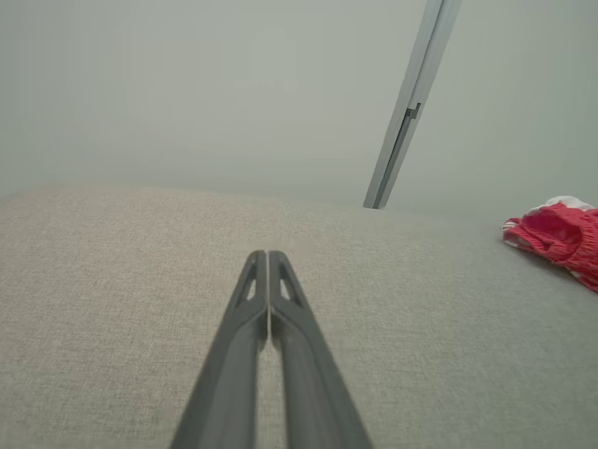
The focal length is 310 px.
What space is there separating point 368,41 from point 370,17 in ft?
0.136

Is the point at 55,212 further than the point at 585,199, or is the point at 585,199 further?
the point at 585,199

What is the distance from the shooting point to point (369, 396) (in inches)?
7.60

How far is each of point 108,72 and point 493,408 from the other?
763mm

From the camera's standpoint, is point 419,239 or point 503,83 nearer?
point 419,239

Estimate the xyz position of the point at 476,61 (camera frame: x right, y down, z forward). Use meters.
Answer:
(0.381, -0.350, 0.690)

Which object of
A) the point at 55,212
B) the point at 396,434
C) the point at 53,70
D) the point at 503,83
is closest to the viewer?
the point at 396,434

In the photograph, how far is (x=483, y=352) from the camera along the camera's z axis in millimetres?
244

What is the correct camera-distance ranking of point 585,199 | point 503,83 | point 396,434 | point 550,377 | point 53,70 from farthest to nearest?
point 585,199 → point 503,83 → point 53,70 → point 550,377 → point 396,434

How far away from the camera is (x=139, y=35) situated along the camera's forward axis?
564 mm

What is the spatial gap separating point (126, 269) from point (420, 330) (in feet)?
0.829

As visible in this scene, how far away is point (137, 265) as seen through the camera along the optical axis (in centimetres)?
26.0

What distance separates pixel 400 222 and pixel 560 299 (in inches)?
7.58

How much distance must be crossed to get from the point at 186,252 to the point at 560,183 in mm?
1002

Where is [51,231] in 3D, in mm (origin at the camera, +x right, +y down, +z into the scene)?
(-252, 7, 288)

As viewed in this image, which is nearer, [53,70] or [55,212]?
[55,212]

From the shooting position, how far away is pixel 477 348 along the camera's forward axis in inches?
9.68

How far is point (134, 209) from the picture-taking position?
1.164ft

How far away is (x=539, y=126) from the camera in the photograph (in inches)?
30.55

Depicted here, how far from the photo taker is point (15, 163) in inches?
24.92

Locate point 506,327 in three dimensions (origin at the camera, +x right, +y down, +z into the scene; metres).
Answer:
(0.182, 0.091, 0.274)

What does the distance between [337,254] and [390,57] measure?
520mm

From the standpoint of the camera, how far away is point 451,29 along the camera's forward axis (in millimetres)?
655
